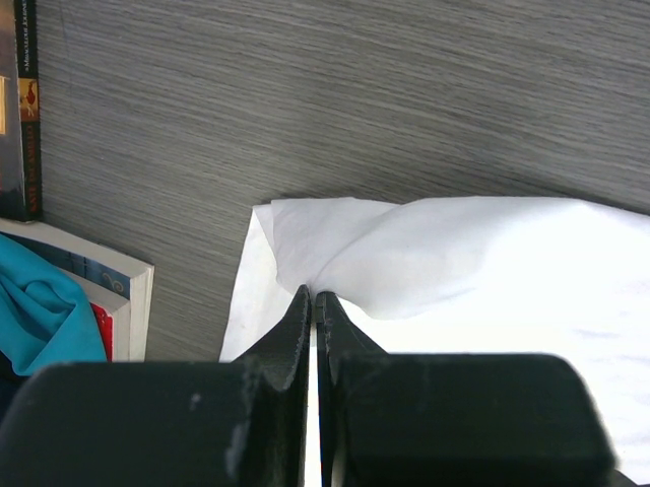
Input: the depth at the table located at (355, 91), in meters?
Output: approximately 0.203m
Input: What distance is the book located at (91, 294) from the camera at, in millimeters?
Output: approximately 250mm
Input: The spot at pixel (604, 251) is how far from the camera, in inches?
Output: approximately 7.5in
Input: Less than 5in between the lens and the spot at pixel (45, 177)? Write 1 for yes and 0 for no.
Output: 0
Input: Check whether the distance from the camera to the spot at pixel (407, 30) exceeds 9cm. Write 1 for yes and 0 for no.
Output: 1
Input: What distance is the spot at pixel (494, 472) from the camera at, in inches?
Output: approximately 1.1in
